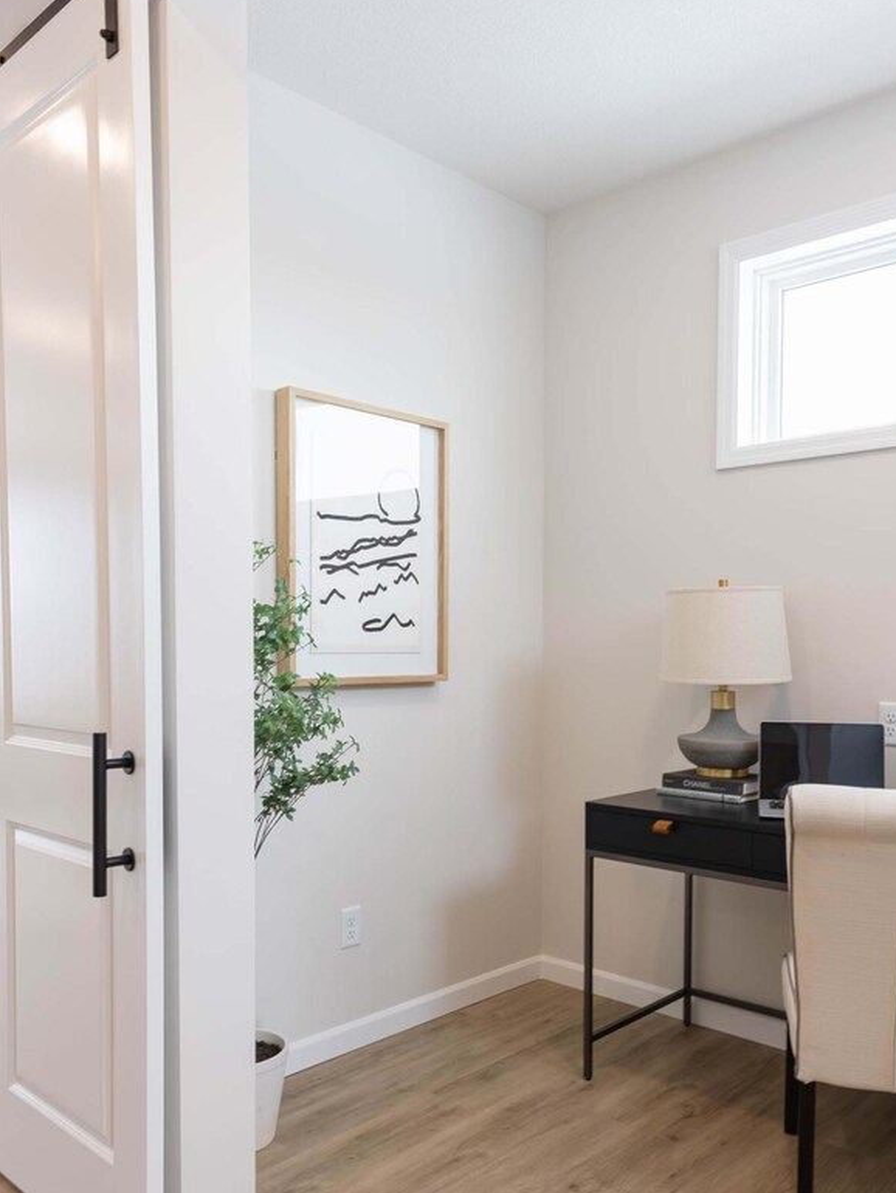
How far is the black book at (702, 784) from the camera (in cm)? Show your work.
Opposite edges: (660, 781), (758, 790)
True size ≈ 26.5 cm
Size in pixels = √((758 - 660)² + (790 - 781)²) = 98 px
Focal length ≈ 1030 px
Depth = focal length · true size / size in pixels = 1030 · 26.5 / 98 = 278.5 cm
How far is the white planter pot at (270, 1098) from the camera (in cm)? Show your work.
Opposite edges: (267, 1031), (263, 1150)
True size ≈ 27.4 cm
Size in pixels = √((267 - 263)² + (1150 - 1031)²) = 119 px
Depth = focal length · true size / size in pixels = 1030 · 27.4 / 119 = 237.2 cm
